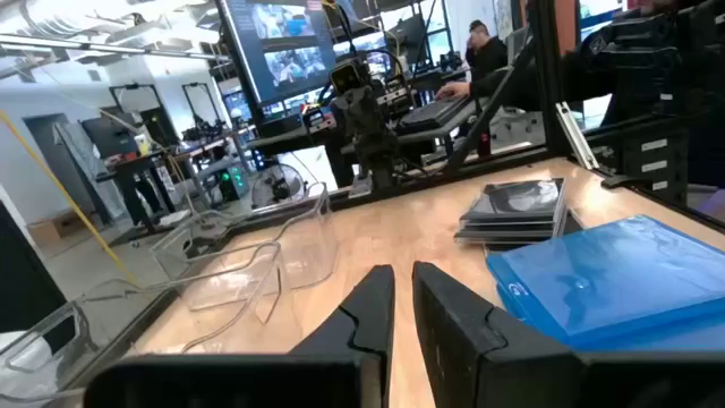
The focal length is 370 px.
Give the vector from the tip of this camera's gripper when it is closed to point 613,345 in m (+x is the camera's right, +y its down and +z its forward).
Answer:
(0.166, 0.078, 0.149)

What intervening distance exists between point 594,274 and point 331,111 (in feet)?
1.618

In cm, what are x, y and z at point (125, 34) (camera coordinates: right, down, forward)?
(-288.4, -209.0, 435.0)

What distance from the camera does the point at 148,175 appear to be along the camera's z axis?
169.19 inches

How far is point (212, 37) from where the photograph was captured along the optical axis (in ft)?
15.428

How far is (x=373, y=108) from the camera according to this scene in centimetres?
59.9

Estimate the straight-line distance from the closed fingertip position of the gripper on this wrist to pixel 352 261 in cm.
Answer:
45.6

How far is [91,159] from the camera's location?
4.275m

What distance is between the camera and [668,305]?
260 millimetres

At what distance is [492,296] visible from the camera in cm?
38.8

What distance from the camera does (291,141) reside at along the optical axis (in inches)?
50.51

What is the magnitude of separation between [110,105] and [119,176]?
1158 millimetres

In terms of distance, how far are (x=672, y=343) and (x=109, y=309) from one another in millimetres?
651

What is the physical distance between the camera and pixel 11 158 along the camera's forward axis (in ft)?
13.594

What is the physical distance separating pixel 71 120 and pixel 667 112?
5615 mm

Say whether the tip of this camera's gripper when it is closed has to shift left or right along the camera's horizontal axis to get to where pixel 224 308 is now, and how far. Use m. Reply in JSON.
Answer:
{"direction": "left", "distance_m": 0.214}

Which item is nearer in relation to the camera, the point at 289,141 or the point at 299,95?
the point at 289,141

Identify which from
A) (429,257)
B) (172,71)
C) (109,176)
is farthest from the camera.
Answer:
(172,71)

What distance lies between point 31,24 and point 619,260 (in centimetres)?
538.4

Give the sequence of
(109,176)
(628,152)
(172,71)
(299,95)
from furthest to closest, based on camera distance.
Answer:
(172,71), (109,176), (299,95), (628,152)

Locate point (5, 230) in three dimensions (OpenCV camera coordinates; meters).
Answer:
(-0.740, 0.044, 0.746)

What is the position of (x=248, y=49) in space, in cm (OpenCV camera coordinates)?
(-38.5, -52.4, 119.9)

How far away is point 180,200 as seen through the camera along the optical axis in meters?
4.478

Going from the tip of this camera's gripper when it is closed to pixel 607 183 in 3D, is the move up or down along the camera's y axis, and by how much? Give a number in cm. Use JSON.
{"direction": "up", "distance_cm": 5.8}

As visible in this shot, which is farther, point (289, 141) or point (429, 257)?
point (289, 141)

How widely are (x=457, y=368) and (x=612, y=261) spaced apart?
0.321 metres

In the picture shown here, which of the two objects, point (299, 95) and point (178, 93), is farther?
point (178, 93)
